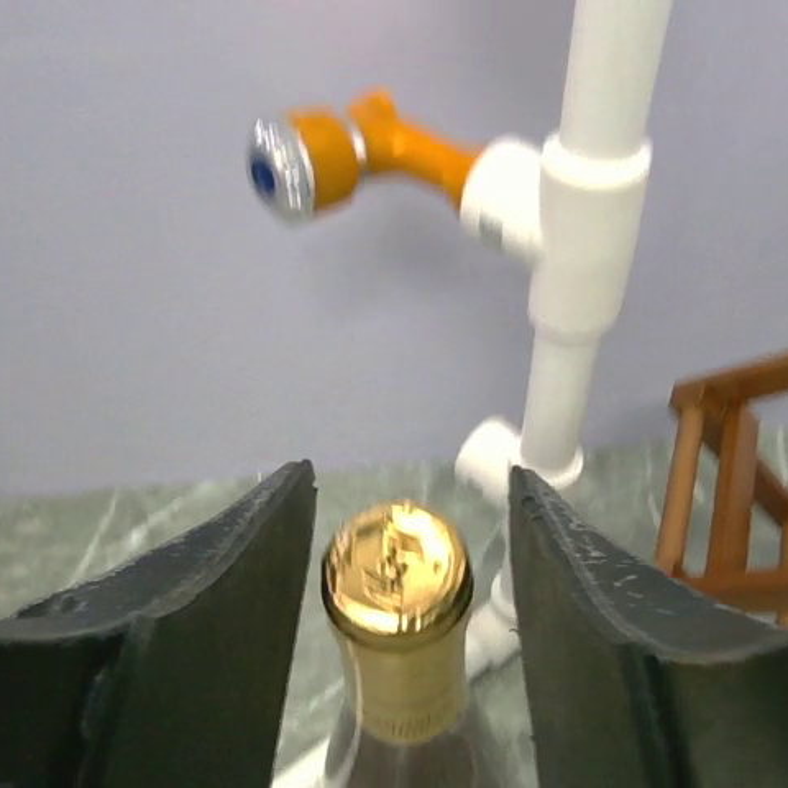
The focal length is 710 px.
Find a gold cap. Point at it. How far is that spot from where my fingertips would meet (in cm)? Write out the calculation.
Where the fingertips would meet: at (412, 481), depth ≈ 14.9 cm
Gold cap: at (398, 573), depth ≈ 12.8 cm
Ahead = object depth − fingertip depth = 12.8 − 14.9 = -2.1 cm
Right of the fingertips ≈ -0.2 cm
Down from the fingertips ≈ 1.4 cm
Distance = √(ahead² + right² + down²) = √((-2.1)² + (-0.2)² + 1.4²) = 2.5 cm
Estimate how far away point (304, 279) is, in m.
0.413
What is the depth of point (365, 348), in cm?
45.8
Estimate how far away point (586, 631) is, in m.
0.085
